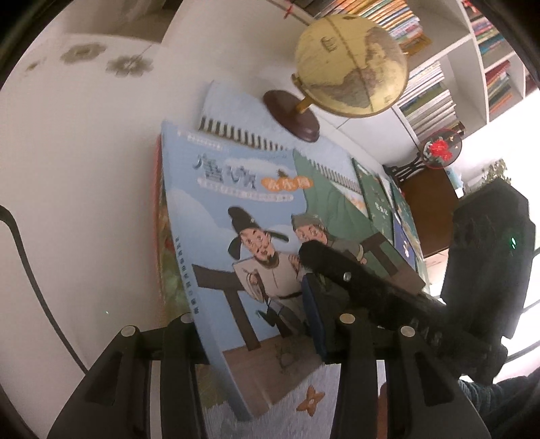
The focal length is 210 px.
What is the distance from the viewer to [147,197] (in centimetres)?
15.1

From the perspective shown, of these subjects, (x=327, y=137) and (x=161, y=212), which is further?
(x=327, y=137)

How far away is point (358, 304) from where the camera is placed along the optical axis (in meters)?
0.10

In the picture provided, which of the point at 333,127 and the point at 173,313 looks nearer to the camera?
the point at 173,313

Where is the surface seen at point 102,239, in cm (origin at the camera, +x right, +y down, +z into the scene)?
(-12.2, 1.1, 11.7)

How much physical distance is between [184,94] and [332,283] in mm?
278

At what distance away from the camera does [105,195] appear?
5.04 inches

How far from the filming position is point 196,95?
233 mm

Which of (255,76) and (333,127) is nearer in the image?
(255,76)

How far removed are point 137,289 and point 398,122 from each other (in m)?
0.71

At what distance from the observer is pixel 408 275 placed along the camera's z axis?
13.5 cm

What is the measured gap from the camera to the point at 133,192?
0.14m

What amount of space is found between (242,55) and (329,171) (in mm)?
288

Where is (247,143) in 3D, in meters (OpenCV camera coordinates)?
(-0.026, -0.104, 0.249)

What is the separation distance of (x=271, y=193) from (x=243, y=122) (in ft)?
0.48

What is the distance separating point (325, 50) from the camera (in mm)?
193

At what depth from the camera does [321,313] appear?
0.08 m

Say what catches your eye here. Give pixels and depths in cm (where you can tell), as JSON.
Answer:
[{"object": "illustrated book", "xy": [243, 236]}, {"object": "globe", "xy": [351, 64], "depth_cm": 19.1}]
